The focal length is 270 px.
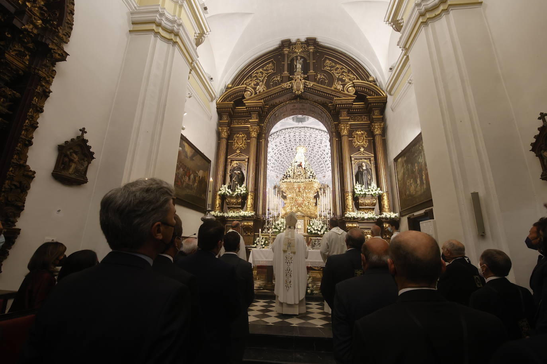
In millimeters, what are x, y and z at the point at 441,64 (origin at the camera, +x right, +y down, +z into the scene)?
(2727, -1907, 4449)

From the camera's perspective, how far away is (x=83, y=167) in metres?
3.99

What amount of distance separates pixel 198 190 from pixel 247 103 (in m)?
4.22

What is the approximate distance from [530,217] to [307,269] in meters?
5.01

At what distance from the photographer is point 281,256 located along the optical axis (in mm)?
5215

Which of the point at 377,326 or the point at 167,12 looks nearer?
the point at 377,326

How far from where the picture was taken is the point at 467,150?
393 cm

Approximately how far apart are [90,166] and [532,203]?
6.18 metres

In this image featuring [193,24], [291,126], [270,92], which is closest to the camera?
[193,24]

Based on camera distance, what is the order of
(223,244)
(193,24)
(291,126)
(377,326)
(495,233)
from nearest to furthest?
1. (377,326)
2. (223,244)
3. (495,233)
4. (193,24)
5. (291,126)

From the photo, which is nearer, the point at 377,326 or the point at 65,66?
the point at 377,326

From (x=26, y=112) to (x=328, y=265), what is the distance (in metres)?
3.85

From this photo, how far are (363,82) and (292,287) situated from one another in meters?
8.51

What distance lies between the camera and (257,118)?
35.4ft

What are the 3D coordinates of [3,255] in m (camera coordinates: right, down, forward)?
(-2.87, 0.78, 2.92)

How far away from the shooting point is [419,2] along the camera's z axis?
468 cm

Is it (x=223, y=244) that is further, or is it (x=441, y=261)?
(x=223, y=244)

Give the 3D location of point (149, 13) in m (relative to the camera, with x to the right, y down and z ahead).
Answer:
(-2.30, -3.13, 5.09)

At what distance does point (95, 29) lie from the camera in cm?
430

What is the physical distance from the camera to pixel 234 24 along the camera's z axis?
34.3 feet

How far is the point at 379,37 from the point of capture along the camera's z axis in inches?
397

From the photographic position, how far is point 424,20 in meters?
4.75

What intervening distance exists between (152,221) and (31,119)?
10.7 ft
